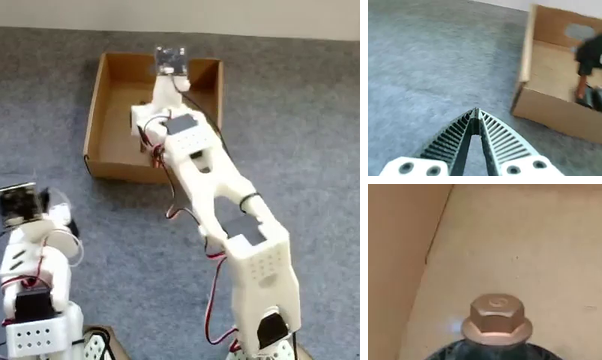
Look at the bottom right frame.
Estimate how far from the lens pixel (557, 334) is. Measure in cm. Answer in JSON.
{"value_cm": 22.1}
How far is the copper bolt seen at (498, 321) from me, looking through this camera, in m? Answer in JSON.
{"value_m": 0.108}
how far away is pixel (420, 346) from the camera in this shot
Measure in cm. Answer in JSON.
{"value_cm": 25.3}
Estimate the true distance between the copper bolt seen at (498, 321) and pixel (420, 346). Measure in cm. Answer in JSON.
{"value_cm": 15.7}
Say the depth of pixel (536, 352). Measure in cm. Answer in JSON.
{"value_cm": 11.4}
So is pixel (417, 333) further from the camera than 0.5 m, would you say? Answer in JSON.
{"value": false}
